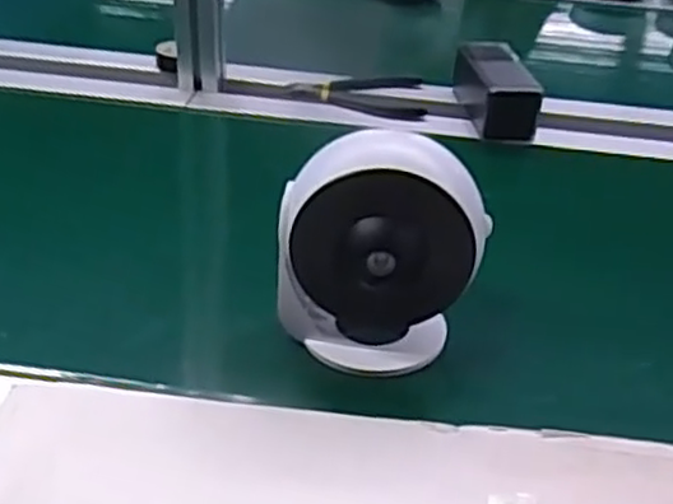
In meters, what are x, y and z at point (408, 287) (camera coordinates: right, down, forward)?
(0.042, 0.021, 0.500)

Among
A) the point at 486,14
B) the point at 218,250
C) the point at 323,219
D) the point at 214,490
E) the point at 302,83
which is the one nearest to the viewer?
the point at 214,490

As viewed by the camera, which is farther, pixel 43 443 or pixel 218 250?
pixel 218 250

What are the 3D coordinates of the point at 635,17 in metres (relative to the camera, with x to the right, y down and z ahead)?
(0.442, -0.347, 1.268)

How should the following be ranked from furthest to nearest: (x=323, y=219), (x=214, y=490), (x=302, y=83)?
(x=302, y=83) → (x=323, y=219) → (x=214, y=490)

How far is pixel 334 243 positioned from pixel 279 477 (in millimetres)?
134

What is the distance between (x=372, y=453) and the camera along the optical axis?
0.446 metres

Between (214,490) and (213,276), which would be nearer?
(214,490)

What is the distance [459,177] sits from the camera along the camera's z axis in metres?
0.498

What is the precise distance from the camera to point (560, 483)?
0.432 meters

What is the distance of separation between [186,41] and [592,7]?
0.698m

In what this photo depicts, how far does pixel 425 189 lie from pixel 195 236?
52.5cm

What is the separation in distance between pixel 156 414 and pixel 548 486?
20.7 centimetres

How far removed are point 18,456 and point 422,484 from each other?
8.02 inches

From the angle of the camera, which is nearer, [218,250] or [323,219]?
[323,219]

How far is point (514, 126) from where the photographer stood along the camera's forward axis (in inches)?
31.87

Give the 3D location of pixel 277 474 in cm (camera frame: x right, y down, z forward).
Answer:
(-3.0, 11.2, 42.9)

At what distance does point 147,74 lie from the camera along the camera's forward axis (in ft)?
2.942

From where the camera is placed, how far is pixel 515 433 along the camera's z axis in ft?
1.514

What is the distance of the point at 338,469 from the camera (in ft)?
1.431

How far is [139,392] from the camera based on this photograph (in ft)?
1.542

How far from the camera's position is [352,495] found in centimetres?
42.2

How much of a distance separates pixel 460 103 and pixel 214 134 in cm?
26.5
